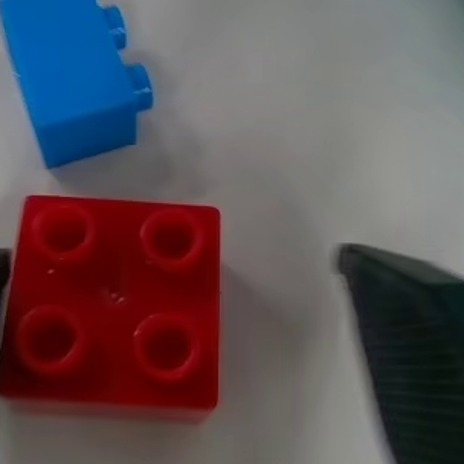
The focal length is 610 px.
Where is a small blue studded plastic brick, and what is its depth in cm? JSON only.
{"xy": [70, 70], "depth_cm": 11.2}
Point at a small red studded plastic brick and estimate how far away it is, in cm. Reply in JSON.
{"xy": [112, 307], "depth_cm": 9.1}
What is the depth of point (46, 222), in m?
0.094
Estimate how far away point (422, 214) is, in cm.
11.6
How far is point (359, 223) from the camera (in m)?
0.114
